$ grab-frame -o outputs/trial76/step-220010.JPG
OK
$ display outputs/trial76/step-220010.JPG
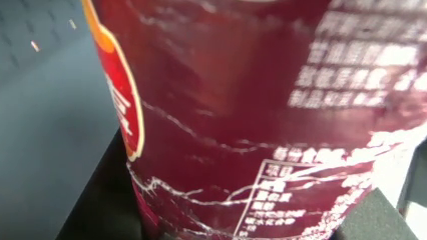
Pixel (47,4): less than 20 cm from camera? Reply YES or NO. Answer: NO
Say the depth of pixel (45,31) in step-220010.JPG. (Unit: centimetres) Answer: Approx. 30.6 cm
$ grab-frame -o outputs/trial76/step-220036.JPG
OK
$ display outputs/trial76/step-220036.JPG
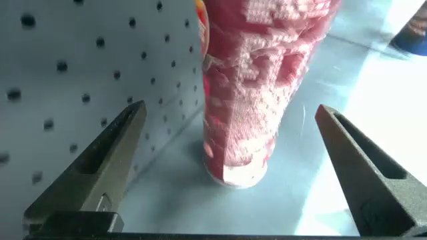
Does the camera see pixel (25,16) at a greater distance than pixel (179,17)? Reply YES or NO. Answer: NO
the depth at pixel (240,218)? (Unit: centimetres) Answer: Approx. 20.3 cm
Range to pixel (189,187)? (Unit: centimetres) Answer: Approx. 21.7 cm
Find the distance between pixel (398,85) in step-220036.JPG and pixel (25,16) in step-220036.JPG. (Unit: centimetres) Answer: Approx. 43.3 cm
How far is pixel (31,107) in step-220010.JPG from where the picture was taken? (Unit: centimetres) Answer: Approx. 28.4 cm
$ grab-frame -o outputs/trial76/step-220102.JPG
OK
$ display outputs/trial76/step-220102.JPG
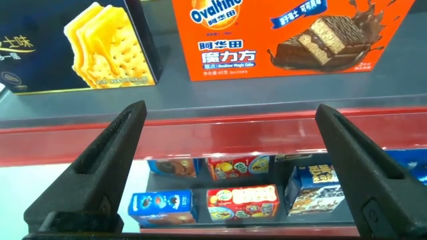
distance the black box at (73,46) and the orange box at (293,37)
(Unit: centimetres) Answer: Approx. 22.4 cm
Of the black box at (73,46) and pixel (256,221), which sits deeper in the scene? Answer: Pixel (256,221)
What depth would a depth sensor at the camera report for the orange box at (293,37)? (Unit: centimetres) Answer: Approx. 21.8 cm
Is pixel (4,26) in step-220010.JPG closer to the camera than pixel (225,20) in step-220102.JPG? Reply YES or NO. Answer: NO
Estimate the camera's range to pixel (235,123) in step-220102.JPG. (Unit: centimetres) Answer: Approx. 22.1 cm
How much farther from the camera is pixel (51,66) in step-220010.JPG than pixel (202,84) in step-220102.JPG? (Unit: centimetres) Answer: 6.1 cm
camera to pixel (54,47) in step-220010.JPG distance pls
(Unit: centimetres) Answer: Approx. 32.7 cm
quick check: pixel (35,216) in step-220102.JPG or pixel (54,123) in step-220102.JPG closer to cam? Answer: Pixel (35,216) in step-220102.JPG
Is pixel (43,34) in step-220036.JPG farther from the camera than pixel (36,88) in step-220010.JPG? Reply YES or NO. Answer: NO
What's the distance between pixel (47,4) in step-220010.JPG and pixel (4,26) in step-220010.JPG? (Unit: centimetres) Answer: Approx. 4.5 cm
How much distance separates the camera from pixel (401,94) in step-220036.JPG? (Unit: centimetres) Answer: Approx. 31.9 cm
